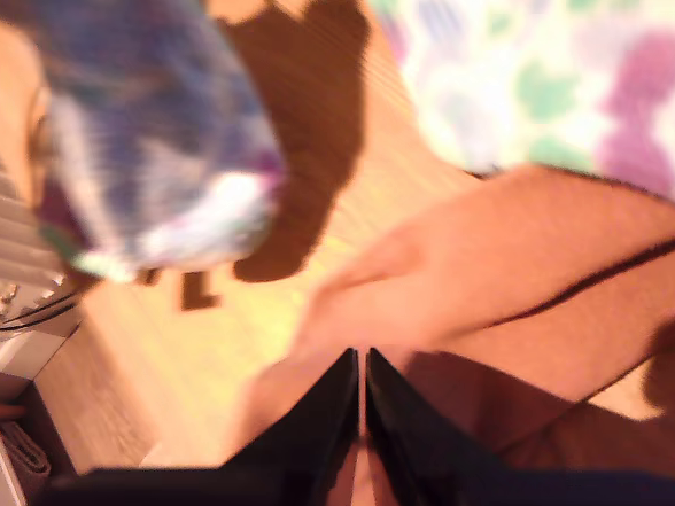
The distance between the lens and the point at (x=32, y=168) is thirty centimetres.
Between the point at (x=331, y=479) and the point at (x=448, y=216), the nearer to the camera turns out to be the point at (x=331, y=479).
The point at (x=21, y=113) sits thirty-two centimetres from the camera.
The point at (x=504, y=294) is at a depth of fourteen centimetres.
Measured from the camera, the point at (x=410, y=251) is sixteen centimetres away.
